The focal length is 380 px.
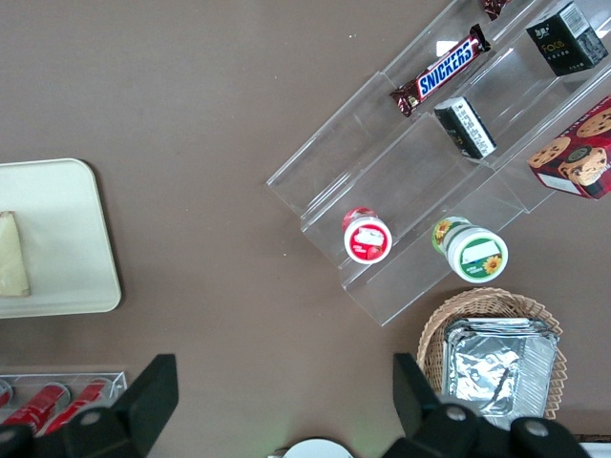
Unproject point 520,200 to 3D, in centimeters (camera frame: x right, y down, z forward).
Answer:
(27.0, -3.3, 49.1)

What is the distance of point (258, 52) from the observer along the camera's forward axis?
21.36 inches

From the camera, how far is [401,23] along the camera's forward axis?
526 millimetres

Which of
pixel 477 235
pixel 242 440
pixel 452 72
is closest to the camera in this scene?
pixel 477 235

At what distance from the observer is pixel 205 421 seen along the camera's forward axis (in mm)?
707

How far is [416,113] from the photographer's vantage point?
52.7cm

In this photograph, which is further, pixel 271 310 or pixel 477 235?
pixel 271 310

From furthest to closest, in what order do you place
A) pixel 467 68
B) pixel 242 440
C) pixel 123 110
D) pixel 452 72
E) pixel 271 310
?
pixel 242 440, pixel 271 310, pixel 123 110, pixel 467 68, pixel 452 72

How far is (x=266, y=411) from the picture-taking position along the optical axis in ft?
2.28

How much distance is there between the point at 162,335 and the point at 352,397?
35.4 centimetres

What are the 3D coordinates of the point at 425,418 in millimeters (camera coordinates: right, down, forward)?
(31, 53, 104)

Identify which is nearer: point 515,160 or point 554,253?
point 515,160

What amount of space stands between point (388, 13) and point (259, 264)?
1.367 feet

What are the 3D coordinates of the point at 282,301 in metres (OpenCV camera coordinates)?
(-0.049, 0.127, 0.640)

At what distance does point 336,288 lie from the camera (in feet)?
2.08

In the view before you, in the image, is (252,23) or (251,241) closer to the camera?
(252,23)

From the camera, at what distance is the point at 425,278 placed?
0.54 metres

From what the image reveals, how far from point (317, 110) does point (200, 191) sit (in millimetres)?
221

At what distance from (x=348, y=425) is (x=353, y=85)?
0.59m

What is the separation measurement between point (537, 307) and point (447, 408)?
581mm

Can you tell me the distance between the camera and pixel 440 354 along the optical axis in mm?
634

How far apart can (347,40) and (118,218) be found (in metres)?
0.45

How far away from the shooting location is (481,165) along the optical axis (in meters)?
0.51
